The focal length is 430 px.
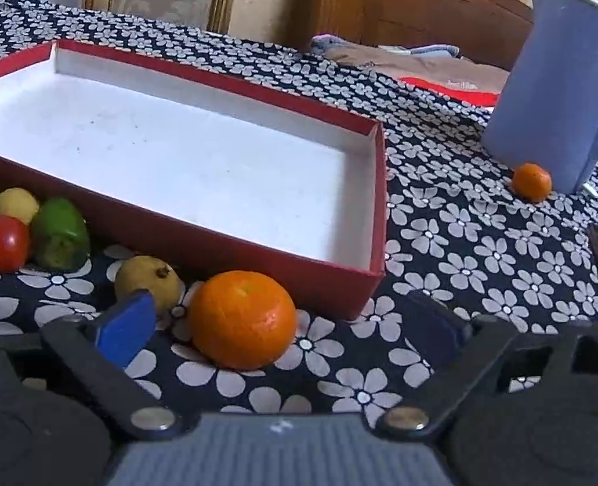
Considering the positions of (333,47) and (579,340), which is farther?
(333,47)

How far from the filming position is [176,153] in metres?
0.293

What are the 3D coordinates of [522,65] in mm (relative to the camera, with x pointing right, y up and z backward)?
(280, 209, -450)

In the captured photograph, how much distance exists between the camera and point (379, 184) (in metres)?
0.272

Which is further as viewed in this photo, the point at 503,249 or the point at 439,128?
the point at 439,128

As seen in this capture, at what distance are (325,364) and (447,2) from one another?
5.554ft

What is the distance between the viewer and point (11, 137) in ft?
0.845

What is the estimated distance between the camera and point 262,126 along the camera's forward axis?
1.161ft

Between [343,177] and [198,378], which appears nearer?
[198,378]

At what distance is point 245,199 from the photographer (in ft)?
0.895

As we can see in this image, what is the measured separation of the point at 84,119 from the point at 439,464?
0.336m

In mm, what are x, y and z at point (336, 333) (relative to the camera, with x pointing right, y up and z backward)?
(18, -43, -203)

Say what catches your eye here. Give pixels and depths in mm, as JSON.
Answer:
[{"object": "small orange", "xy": [531, 182], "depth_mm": 389}, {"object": "blue jug", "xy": [574, 95], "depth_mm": 400}, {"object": "white floor", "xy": [216, 182], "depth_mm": 278}]

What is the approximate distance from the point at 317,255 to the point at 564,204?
0.331 m

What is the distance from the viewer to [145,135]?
304mm

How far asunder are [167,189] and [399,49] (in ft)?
4.285

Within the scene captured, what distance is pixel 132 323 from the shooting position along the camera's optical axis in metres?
0.110

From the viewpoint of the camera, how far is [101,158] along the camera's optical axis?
0.267 meters
